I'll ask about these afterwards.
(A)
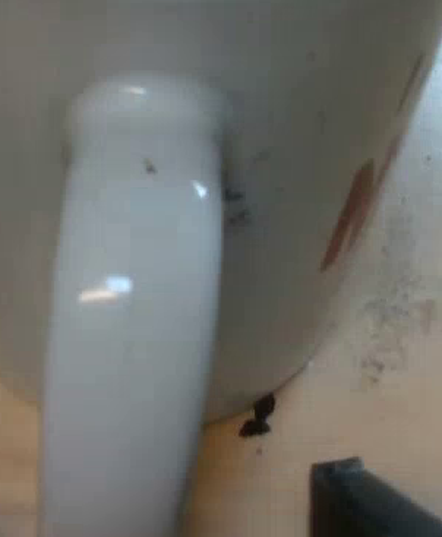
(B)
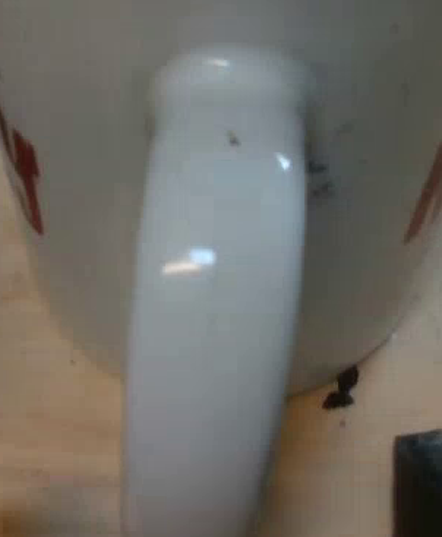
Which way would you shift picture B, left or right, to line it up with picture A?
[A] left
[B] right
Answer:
A
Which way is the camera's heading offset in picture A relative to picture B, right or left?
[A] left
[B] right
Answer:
B
